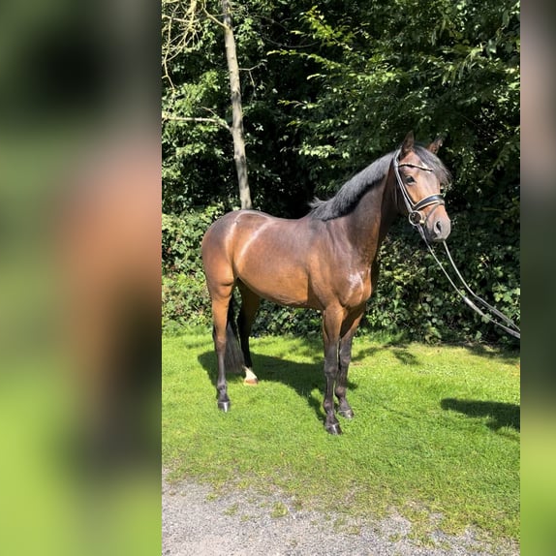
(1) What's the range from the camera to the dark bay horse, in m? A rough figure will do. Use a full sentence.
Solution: From the look of it, the dark bay horse is 4.0 m from the camera.
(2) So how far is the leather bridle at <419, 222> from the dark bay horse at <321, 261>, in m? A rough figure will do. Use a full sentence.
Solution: Going straight from the leather bridle at <419, 222> to the dark bay horse at <321, 261> covers 0.9 m.
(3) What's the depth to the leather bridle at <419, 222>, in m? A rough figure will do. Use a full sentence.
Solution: The estimated depth of the leather bridle at <419, 222> from the camera is 3.5 m.
